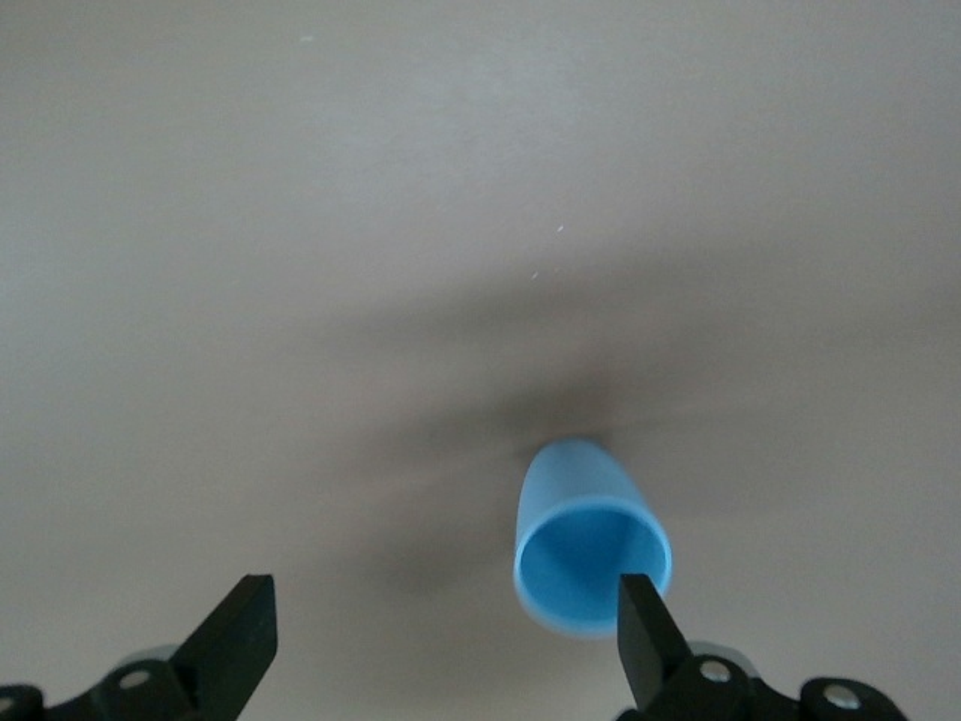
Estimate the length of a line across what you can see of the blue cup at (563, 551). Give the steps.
Actual span: about 8.1 cm
Endpoints: (515, 588), (640, 494)
Span in pixels = sqrt((640 - 515)^2 + (588 - 494)^2) = 156 px
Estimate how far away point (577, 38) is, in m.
0.309
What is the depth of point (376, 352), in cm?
36.2
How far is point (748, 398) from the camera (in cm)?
37.0
